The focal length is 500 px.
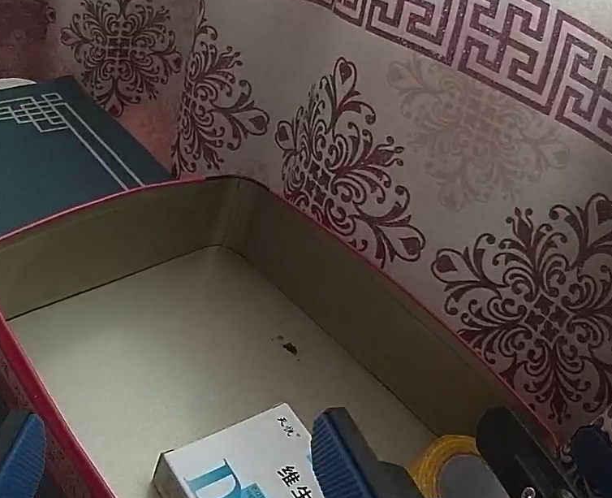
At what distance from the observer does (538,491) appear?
127mm

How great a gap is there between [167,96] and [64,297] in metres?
0.267

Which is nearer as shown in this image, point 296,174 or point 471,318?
point 471,318

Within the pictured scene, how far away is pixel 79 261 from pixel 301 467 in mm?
148

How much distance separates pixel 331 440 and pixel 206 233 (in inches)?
8.69

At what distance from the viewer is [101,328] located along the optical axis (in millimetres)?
237

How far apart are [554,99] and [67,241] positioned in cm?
24.4

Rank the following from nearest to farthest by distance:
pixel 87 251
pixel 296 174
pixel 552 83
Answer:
pixel 552 83
pixel 87 251
pixel 296 174

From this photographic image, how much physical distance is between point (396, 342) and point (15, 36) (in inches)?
20.46

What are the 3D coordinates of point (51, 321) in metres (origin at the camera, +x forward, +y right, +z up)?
(0.226, -0.127, -0.036)

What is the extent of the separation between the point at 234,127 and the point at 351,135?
11.9cm

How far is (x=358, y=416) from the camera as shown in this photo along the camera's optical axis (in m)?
0.255

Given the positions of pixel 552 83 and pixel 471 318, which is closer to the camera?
pixel 552 83

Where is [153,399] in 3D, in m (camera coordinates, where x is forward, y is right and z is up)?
(0.217, -0.069, -0.070)

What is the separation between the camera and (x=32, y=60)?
0.500m

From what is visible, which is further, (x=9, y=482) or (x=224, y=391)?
(x=224, y=391)

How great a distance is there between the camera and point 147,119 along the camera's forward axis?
46.7 cm

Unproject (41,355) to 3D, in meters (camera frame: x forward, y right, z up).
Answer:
(0.209, -0.124, -0.050)

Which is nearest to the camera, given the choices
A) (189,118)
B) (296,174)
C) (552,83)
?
(552,83)

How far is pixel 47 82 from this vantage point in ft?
1.448

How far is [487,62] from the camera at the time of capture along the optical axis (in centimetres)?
21.1

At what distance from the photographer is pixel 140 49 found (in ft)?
1.431

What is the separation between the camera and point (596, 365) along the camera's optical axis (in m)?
0.241
